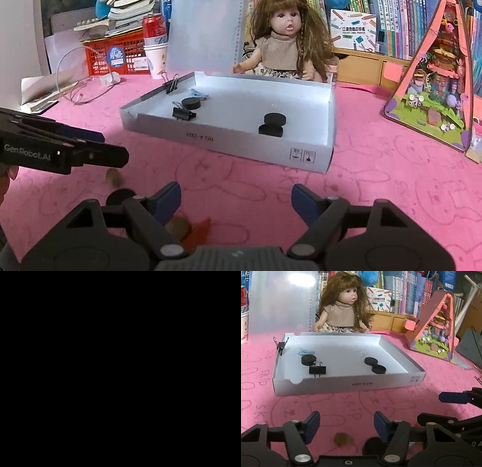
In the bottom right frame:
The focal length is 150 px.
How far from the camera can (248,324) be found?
368 millimetres

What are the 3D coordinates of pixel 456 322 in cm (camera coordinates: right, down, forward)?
(50.5, -25.3, 67.2)

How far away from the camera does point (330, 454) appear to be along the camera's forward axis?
15.9 centimetres

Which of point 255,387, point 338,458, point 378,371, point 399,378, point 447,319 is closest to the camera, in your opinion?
point 338,458

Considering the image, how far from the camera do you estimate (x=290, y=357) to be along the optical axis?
328 millimetres

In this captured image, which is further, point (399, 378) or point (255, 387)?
point (399, 378)

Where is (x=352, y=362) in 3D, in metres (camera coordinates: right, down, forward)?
(-0.022, -0.015, 0.363)

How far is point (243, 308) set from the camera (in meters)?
0.326

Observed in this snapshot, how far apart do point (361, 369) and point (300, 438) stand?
27.9cm

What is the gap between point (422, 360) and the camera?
0.475 m

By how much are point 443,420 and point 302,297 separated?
1.592 feet

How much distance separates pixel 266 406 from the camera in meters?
0.196

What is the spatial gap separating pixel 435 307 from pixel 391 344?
0.704 ft

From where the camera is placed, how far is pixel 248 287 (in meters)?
0.340

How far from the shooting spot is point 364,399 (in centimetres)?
25.9

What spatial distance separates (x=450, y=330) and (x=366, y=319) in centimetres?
31.0

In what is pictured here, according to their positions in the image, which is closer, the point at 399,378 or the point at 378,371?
the point at 399,378

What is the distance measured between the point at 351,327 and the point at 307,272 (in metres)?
0.244

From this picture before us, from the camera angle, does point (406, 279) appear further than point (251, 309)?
Yes

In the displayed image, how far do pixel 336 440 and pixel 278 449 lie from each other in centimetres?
7.6

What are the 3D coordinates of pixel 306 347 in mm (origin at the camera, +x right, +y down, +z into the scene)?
(-146, -58, 386)

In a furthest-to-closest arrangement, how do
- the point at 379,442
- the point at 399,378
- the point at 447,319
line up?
the point at 447,319
the point at 399,378
the point at 379,442

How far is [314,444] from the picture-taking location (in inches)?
6.55
